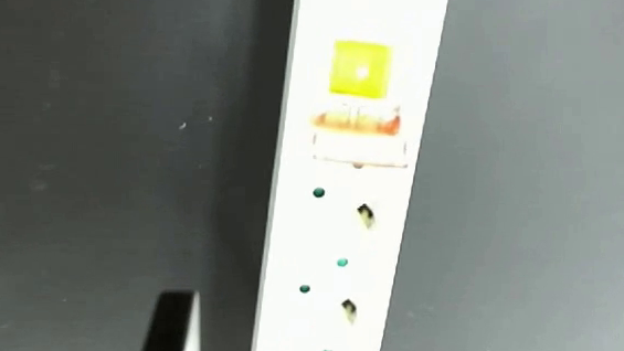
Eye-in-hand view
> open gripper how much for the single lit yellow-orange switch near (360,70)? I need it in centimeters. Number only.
2.0
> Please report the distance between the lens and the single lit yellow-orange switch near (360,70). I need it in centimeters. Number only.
28.2
